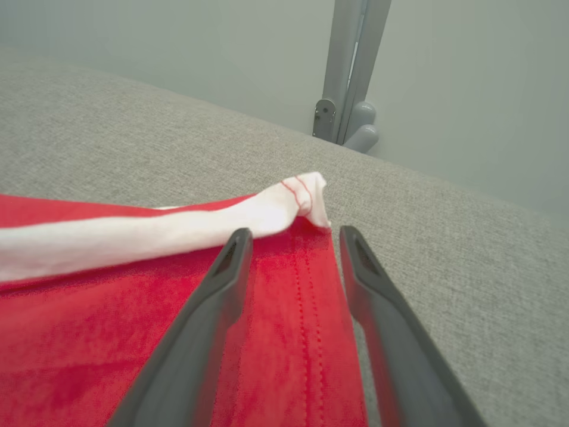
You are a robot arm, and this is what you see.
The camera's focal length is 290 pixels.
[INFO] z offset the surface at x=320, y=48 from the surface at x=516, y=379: 32.0 cm
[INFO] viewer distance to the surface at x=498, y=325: 12.8 cm
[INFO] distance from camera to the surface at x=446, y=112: 43.0 cm
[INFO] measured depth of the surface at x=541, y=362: 12.0 cm
